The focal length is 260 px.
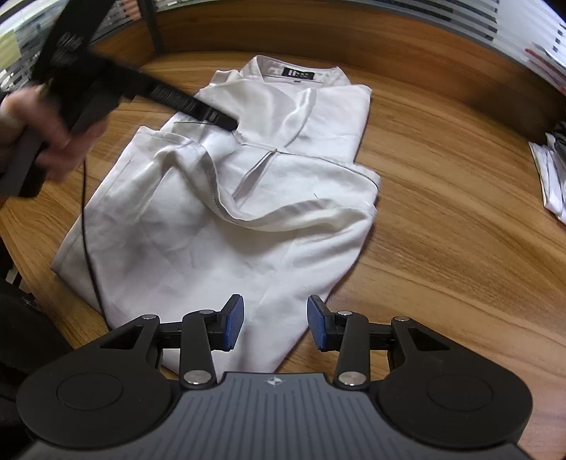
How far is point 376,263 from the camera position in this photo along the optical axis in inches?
7.56

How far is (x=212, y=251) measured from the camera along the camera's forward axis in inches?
8.12

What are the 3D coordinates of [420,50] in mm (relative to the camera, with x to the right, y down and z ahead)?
(207, -293, 283)

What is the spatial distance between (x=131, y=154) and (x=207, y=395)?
321 mm

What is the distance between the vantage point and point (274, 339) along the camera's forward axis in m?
0.172

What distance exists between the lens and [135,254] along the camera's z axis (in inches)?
8.20

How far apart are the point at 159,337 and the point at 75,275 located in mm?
209

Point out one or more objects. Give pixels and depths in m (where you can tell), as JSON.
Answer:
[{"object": "wooden table", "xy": [460, 226], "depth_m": 0.200}, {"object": "white shirt", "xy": [268, 197], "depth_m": 0.227}, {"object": "thin black cable", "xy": [84, 230]}, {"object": "black label", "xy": [297, 74], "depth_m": 0.328}]

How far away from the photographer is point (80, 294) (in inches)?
7.54

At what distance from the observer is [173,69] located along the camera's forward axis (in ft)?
1.316

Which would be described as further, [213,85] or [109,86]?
[213,85]

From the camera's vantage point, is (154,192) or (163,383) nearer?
(163,383)

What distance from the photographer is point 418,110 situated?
0.925 feet

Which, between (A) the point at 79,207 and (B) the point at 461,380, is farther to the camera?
(A) the point at 79,207

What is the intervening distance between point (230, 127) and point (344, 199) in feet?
0.368

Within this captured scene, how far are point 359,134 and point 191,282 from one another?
221mm

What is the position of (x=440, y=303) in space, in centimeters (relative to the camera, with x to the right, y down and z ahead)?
(12.0, 4.8, 17.3)

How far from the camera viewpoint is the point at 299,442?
0.111 ft
